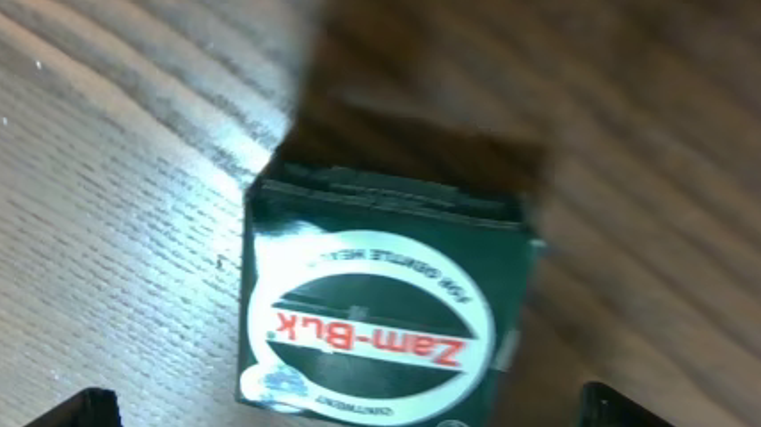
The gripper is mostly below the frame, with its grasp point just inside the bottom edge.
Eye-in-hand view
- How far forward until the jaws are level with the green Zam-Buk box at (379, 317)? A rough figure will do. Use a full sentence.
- The approach depth from the fingertips to the green Zam-Buk box at (379, 317) is about 3 centimeters.
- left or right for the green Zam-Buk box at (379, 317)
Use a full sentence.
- Compared with the jaws, the green Zam-Buk box at (379, 317) is off to the right.
